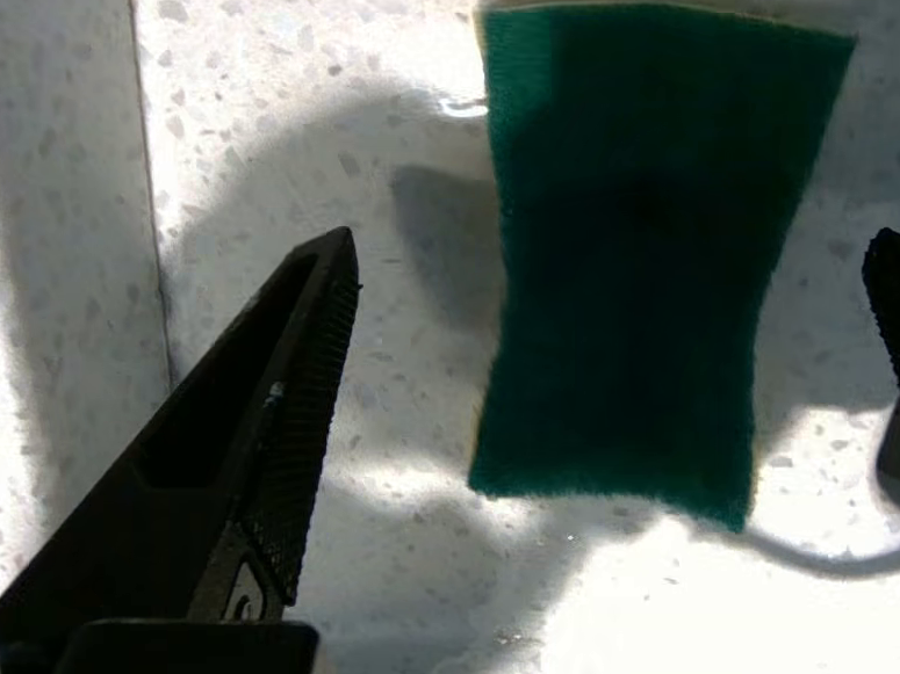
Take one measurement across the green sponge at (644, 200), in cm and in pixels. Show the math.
True size ≈ 9.2 cm
Edges: (604, 494), (672, 5)
Size in pixels = √((672 − 604)² + (494 − 5)²) = 494 px
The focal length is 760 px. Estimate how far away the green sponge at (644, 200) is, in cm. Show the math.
Depth = focal length × true size / size in pixels = 760 × 9.2 / 494 = 14.2 cm
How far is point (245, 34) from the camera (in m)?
0.138
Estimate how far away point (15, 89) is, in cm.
11.3
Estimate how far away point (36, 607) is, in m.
0.066
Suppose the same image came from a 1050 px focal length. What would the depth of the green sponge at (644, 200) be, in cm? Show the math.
Depth = focal length × true size / size in pixels = 1050 × 9.2 / 494 = 19.6 cm
